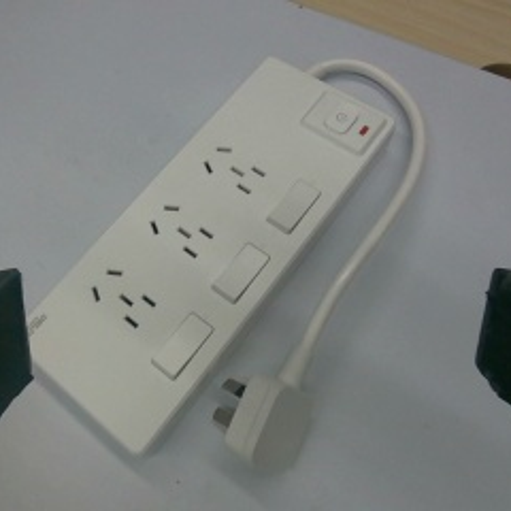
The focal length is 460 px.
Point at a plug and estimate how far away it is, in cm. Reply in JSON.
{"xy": [262, 424], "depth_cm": 18.2}
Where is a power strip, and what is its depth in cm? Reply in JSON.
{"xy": [141, 318], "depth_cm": 21.7}
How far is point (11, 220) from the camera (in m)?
0.274
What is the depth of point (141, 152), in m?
0.284
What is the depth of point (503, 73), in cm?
30.8
